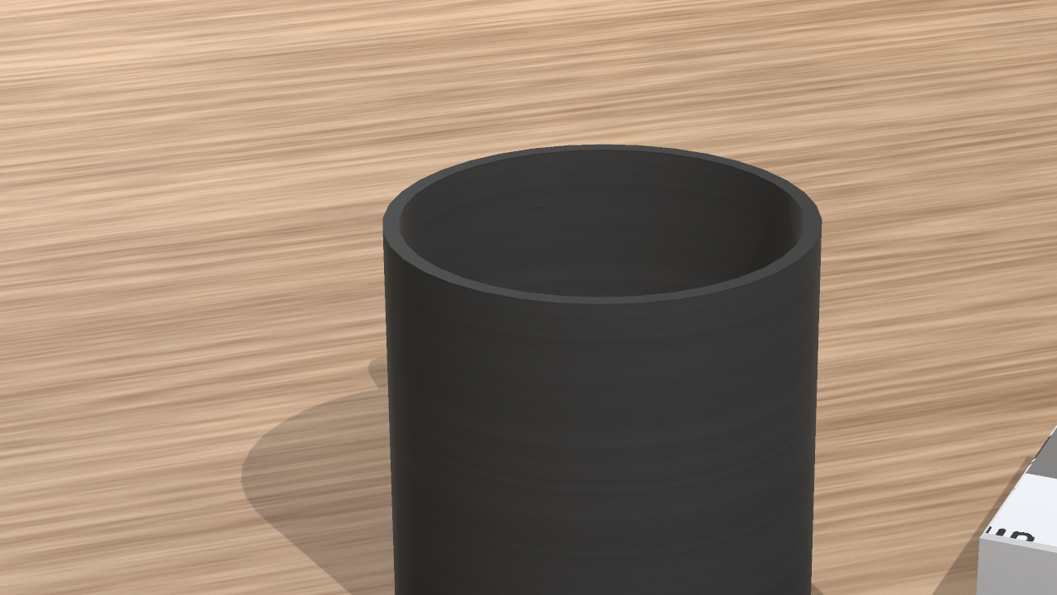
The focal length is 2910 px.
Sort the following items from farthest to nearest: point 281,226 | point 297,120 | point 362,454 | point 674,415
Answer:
point 297,120, point 281,226, point 362,454, point 674,415

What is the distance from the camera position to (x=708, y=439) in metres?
0.502

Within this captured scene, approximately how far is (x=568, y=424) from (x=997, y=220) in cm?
26.6

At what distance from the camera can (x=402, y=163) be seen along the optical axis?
77.9 centimetres

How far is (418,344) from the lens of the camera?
51.0 centimetres

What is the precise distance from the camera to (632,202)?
22.11 inches

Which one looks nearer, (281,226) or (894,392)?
(894,392)

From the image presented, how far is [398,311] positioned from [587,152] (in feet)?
0.207

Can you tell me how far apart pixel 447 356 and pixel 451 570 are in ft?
0.138

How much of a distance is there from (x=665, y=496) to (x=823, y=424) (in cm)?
12.8

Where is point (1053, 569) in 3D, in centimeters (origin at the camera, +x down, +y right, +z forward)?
(4.8, 9.3, 51.6)

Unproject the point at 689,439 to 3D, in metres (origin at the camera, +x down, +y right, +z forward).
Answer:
(0.024, 0.028, 0.501)

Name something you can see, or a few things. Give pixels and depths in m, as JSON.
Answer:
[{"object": "mug", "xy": [604, 387], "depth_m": 0.494}]

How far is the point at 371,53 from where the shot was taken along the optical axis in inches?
34.14

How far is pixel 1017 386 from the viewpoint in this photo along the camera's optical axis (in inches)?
25.29

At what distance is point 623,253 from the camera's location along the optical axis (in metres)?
0.566

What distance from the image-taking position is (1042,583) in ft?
1.697

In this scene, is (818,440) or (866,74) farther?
(866,74)
